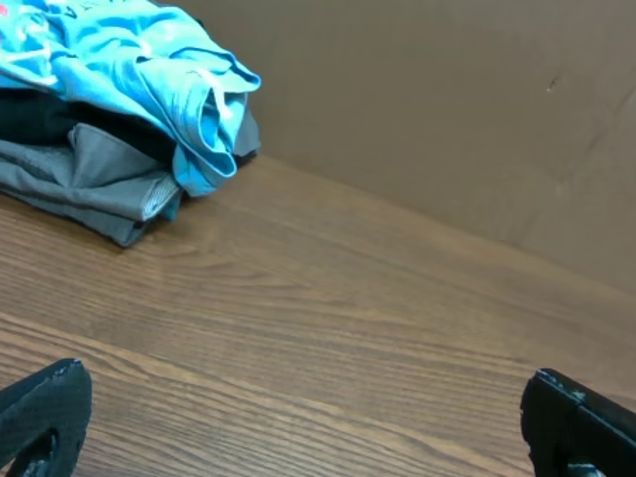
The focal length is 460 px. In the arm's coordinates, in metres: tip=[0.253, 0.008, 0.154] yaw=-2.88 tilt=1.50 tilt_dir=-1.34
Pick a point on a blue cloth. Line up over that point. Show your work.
Blue cloth: at (69, 37)
Spot straight below the gripper: below the image
Gap right in the image ~ -0.180 m
Gap up in the image ~ 0.309 m
Image right, in the arm's axes = (cos(yaw), sin(yaw)) = (cos(-2.88), sin(-2.88)) = (-0.966, -0.259)
Image up, in the arm's axes = (-sin(yaw), cos(yaw)) = (0.259, -0.966)
Move = gap right * image right + gap up * image up = -0.180 * (-0.966, -0.259) + 0.309 * (0.259, -0.966) = (0.254, -0.252) m
Goal = tip + move = (0.253, 0.008) + (0.254, -0.252) = (0.507, -0.244) m
Distance to move = sqrt(0.254**2 + (-0.252)**2) = 0.358 m
Lined up before the move (within 0.02 m)? 0.358 >= 0.02, so no
